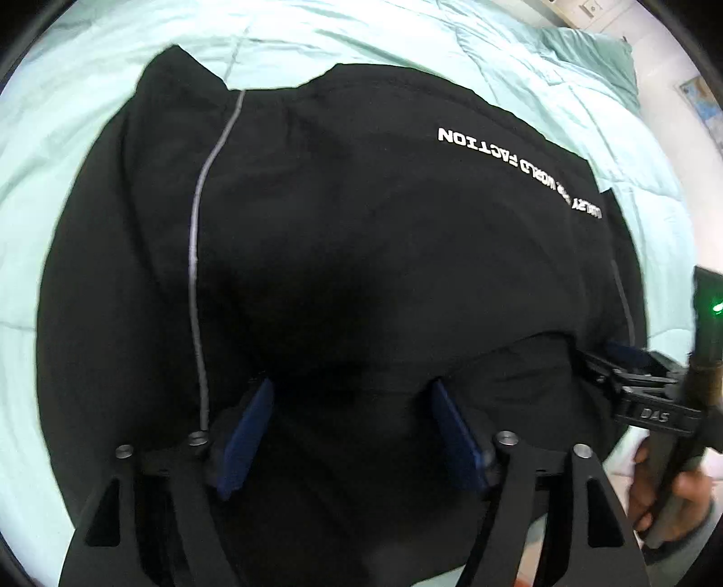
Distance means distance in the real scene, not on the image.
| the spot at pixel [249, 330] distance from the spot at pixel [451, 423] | 3.4 in. |
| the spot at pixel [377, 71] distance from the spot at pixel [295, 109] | 2.0 in. |
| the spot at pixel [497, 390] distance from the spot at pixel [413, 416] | 1.9 in. |
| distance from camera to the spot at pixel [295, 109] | 4.5 in. |
